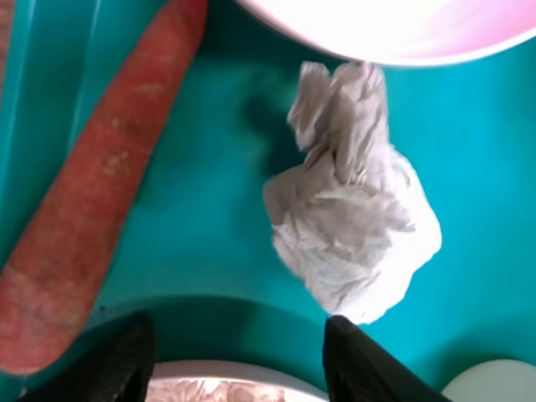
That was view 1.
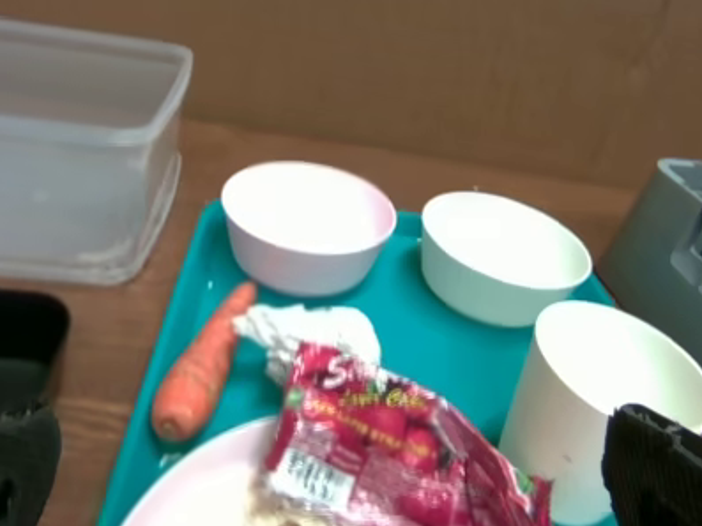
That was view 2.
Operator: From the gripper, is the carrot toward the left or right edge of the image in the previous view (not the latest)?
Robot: left
